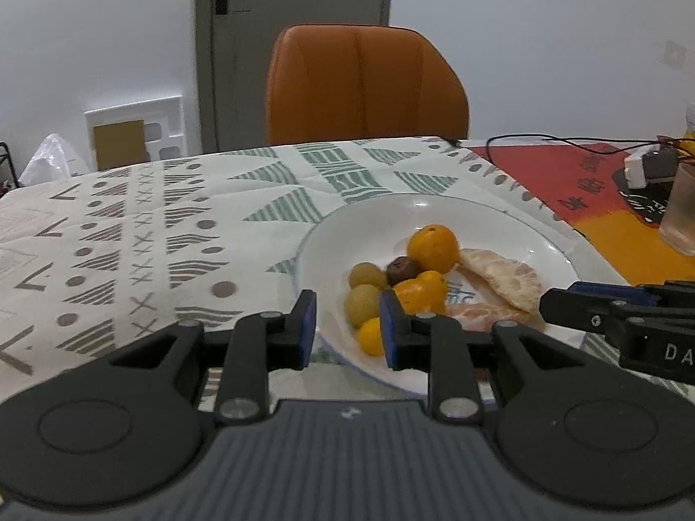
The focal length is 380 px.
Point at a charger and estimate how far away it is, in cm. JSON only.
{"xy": [650, 168], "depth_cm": 46.8}
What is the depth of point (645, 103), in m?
0.64
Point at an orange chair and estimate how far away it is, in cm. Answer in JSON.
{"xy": [363, 85], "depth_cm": 78.9}
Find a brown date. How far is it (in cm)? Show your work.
Location: (401, 270)
Edges: (385, 275), (418, 263)
Size in the image = sqrt((418 - 385)^2 + (275 - 263)^2) = 35 px
Physical size: about 2.5 cm
Depth = focal length * physical size / size in the image = 380 * 2.5 / 35 = 27.1 cm
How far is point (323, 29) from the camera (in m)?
0.73
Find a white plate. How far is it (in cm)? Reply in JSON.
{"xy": [530, 236], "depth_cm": 28.9}
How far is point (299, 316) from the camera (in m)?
0.11
